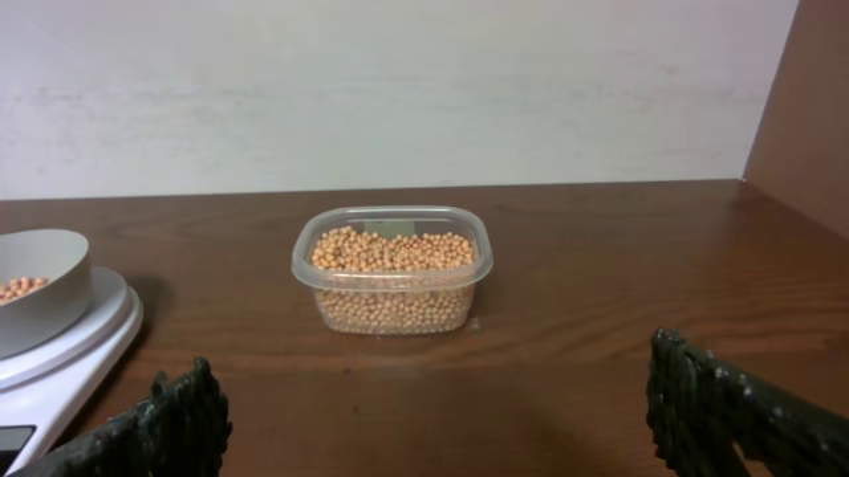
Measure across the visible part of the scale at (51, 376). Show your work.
Real span ≈ 5.5 cm
Edge pixels: (27, 350), (88, 397)
Span in pixels = √((88 - 27)² + (397 - 350)²) = 77 px
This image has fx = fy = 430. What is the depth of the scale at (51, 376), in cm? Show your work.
Distance from the camera = focal length · real span / span in pixels = 430 · 5.5 / 77 = 30.7 cm
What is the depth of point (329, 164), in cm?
61.6
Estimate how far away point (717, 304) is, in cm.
40.0
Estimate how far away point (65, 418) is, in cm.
27.9
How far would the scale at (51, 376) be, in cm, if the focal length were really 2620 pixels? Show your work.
Distance from the camera = focal length · real span / span in pixels = 2620 · 5.5 / 77 = 187.1 cm
